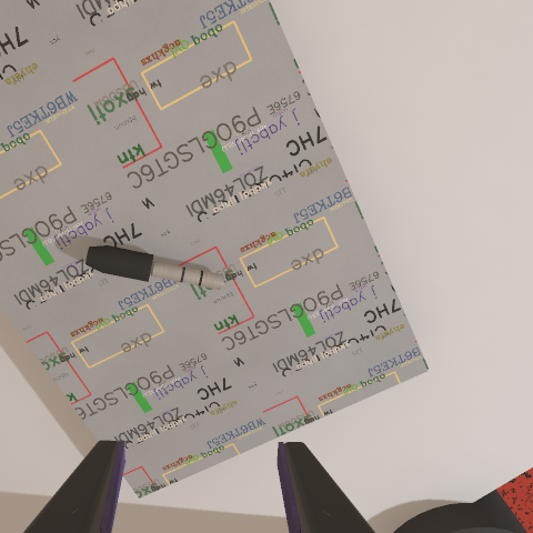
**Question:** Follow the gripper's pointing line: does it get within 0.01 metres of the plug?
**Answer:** No.

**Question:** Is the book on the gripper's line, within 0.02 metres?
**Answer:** No.

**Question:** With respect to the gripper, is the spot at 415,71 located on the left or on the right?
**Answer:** right

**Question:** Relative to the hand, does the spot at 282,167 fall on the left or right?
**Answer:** right

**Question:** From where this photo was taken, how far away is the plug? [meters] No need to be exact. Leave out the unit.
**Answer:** 0.22

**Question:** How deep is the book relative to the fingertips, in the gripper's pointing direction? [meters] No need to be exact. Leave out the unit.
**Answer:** 0.13

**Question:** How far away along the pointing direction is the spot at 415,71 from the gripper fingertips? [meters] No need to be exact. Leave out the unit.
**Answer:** 0.15

